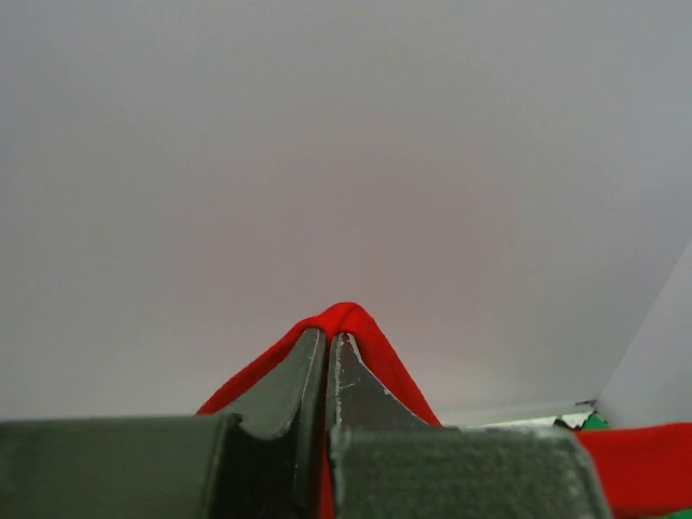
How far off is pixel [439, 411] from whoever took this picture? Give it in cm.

85.5 centimetres.

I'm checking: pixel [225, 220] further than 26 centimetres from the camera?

Yes.

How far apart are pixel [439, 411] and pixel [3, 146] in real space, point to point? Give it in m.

0.807 metres.

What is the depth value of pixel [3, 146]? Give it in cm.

44.4 centimetres.

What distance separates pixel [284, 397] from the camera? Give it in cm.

8.3 centimetres.

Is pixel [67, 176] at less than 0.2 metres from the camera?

No.

